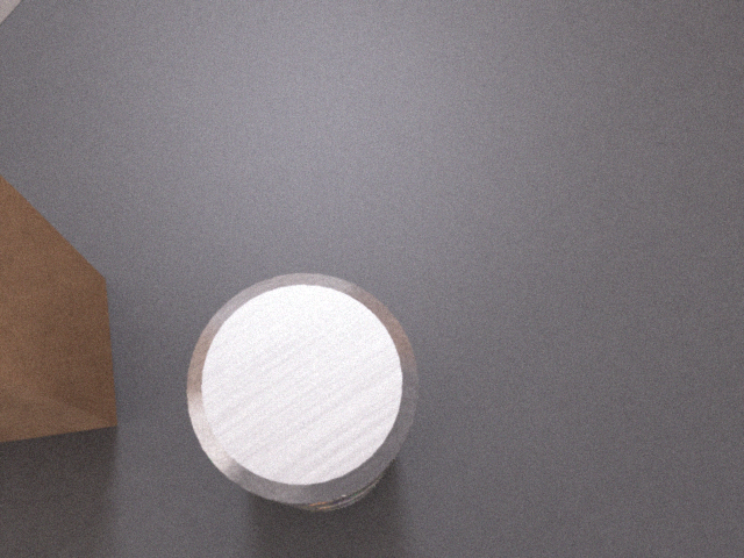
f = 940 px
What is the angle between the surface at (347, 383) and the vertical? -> about 90°
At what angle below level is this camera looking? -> about 75°
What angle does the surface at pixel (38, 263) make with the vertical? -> about 0°
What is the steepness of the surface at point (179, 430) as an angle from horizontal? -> about 0°
